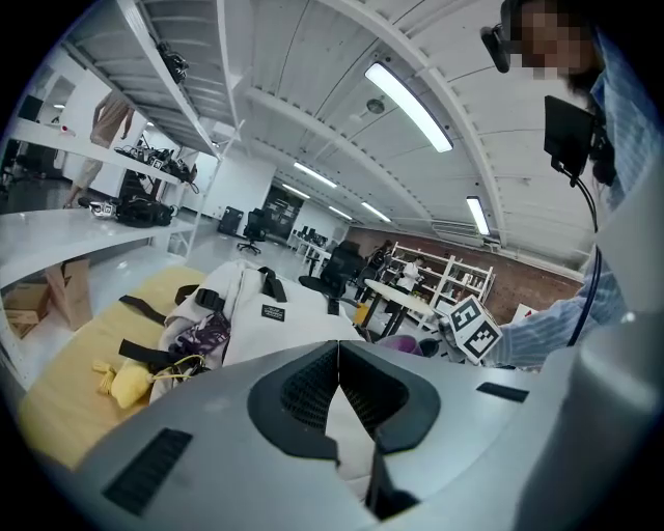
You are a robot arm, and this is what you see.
- How far off is the spot at pixel (x=435, y=342) from the backpack @ (x=258, y=320) (m)? Answer in JSON.
- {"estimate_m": 0.32}
- Depth-wise, the backpack @ (x=258, y=320) or the spot at pixel (x=363, y=320): which comes first? Answer in JSON.
- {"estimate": "backpack @ (x=258, y=320)"}
- Give an estimate of the distance between the spot at pixel (x=429, y=241) and the spot at pixel (x=363, y=320). In m, please. Answer in JSON.
- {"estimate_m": 3.62}
- camera to the spot at pixel (x=341, y=288) distance pls
In m, please. Answer in JSON.
- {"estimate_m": 2.03}
- From the camera, how far is the spot at pixel (x=414, y=228) (m)? Answer in JSON.
- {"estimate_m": 4.72}
- If you measured straight from the spot at pixel (x=414, y=228) to the spot at pixel (x=316, y=187) with a ruler, what would you get (m)? Answer in JSON.
- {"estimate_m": 3.47}
- the depth at the spot at pixel (x=245, y=188) (m)? Answer in JSON.
- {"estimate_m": 4.32}
